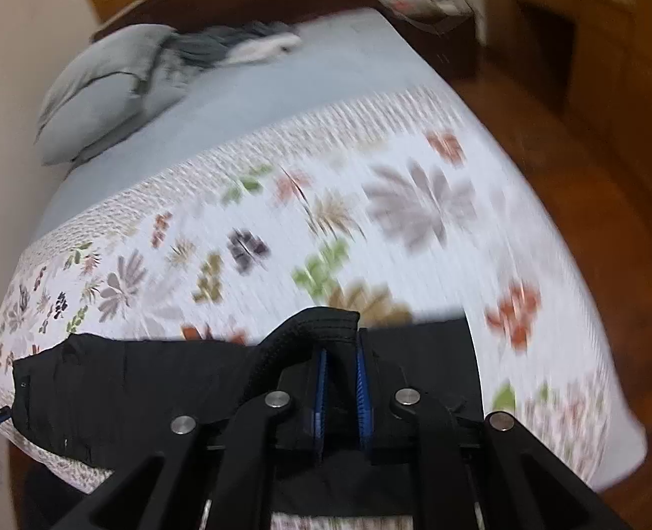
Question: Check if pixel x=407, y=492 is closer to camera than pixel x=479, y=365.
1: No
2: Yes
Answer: 2

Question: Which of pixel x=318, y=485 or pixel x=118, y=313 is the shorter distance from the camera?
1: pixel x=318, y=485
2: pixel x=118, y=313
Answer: 1

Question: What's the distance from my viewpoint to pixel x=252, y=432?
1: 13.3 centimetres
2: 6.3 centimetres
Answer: 2

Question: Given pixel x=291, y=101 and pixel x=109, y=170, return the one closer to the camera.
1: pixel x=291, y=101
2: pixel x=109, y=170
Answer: 1

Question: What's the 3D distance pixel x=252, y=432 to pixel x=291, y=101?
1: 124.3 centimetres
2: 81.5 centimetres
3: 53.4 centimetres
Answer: 2

